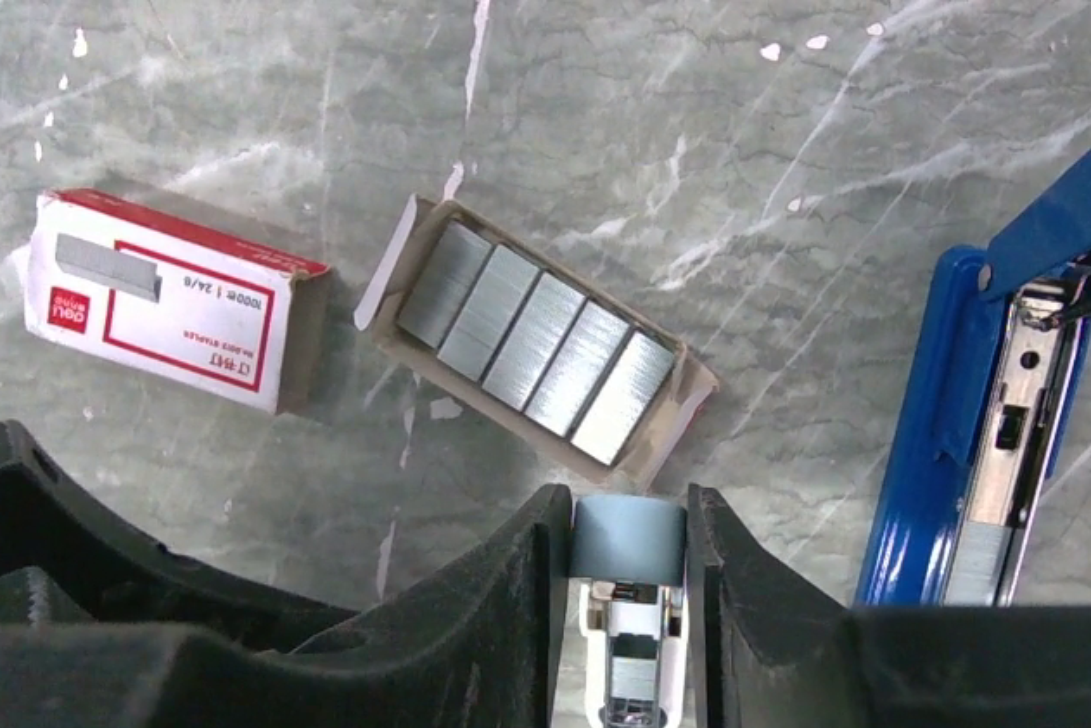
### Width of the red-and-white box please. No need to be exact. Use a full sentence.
In reality, the red-and-white box is 39 mm wide.

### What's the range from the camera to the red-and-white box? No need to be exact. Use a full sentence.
Seen from the camera, the red-and-white box lies at a depth of 186 mm.

